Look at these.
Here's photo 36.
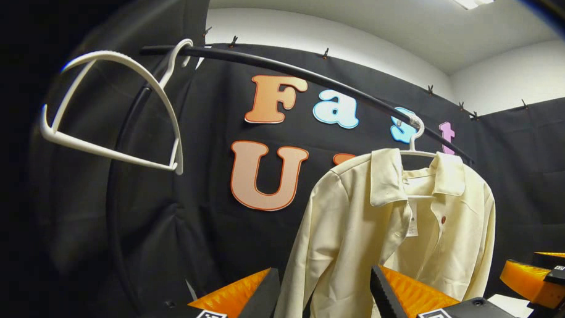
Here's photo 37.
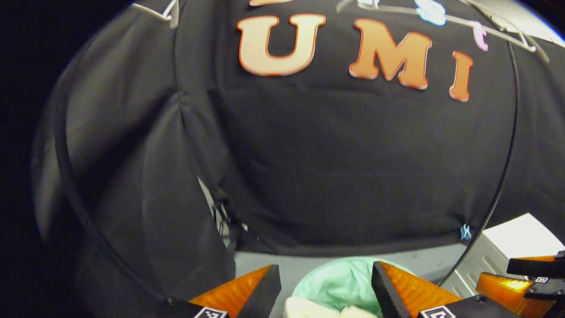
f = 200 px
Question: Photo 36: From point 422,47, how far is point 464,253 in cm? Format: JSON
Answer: {"value_cm": 268.2}

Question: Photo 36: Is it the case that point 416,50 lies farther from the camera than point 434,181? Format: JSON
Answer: {"value": true}

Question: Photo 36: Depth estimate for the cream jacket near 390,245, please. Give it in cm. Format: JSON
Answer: {"value_cm": 26.3}

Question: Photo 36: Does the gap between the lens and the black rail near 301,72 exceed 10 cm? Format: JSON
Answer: {"value": true}

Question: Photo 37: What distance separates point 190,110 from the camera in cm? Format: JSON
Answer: {"value_cm": 68.0}

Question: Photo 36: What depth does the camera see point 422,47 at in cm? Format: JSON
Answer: {"value_cm": 162.8}

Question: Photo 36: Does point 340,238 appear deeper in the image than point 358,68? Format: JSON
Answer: {"value": false}

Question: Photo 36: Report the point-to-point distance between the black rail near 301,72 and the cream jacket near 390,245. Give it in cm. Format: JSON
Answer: {"value_cm": 34.5}

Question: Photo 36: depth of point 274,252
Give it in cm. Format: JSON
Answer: {"value_cm": 74.7}

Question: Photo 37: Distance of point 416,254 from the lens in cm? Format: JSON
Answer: {"value_cm": 86.5}

